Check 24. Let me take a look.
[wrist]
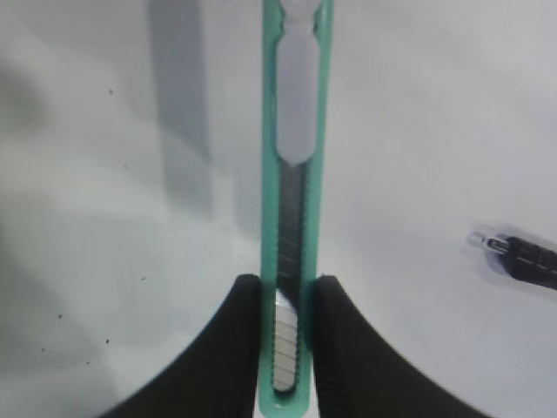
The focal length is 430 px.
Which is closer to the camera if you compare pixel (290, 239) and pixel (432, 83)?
pixel (290, 239)
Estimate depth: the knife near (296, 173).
10.0cm
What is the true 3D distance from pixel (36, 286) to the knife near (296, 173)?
12.9cm
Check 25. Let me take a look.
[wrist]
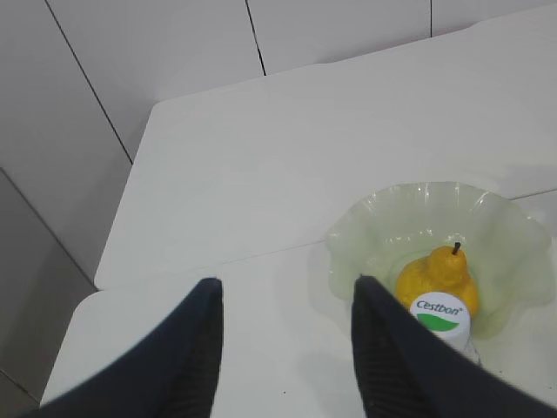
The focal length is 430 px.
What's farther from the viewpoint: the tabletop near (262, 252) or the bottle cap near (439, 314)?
the tabletop
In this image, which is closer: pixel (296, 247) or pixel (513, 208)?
pixel (513, 208)
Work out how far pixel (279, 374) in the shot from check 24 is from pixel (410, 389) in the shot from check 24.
5.7cm
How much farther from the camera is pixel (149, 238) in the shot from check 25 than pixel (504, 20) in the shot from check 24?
49.0cm
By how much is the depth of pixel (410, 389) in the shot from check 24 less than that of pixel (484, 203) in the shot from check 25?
41.7cm
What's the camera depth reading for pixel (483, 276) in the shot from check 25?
46.4cm
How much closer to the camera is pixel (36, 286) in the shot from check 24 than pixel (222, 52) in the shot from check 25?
82.5cm
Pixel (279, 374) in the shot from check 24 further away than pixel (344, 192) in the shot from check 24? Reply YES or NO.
NO
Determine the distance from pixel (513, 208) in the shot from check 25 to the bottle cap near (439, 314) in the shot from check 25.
27.6cm
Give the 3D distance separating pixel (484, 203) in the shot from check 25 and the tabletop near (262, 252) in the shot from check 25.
27.5cm
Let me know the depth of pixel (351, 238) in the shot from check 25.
49.4cm
